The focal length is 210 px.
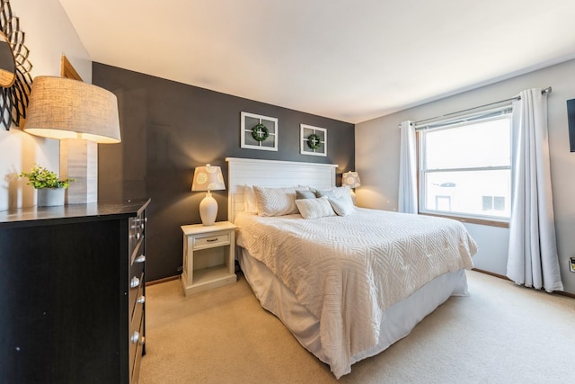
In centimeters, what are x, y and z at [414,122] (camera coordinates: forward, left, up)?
(339, -203, 111)

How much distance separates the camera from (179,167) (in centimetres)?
264

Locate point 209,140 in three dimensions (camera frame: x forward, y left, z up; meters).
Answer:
(2.84, 1.04, 0.69)

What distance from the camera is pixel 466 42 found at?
6.21 feet

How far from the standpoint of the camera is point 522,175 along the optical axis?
238cm

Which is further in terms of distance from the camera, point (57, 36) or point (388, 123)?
point (388, 123)

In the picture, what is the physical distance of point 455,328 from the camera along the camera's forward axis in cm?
172

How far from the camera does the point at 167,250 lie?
8.39 feet

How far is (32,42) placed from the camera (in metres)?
1.16

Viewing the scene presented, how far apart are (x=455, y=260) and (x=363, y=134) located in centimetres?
292

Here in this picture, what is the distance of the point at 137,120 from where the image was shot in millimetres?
2398

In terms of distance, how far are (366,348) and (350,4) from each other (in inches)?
87.8

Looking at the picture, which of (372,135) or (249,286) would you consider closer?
(249,286)

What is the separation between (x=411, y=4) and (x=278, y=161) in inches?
87.9

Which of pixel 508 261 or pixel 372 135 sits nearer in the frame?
pixel 508 261

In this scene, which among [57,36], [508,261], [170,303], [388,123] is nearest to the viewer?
[57,36]

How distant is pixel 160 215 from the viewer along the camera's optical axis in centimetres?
253

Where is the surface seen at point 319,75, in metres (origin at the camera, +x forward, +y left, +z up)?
(2.47, -0.37, 1.36)

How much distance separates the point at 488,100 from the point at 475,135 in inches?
17.6

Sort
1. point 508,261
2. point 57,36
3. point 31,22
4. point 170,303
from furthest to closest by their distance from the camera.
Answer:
point 508,261
point 170,303
point 57,36
point 31,22

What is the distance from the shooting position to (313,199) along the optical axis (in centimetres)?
272

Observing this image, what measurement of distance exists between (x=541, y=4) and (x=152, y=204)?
3.82m

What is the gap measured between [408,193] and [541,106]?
1.68m
